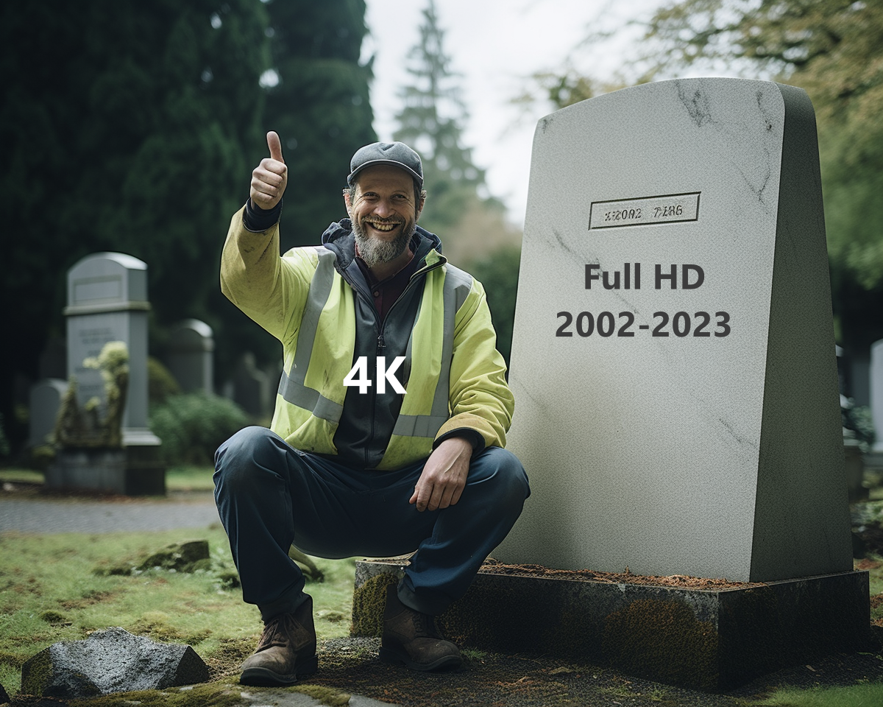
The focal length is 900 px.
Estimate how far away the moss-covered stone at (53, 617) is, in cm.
328.5
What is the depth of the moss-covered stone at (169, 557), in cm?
440.6
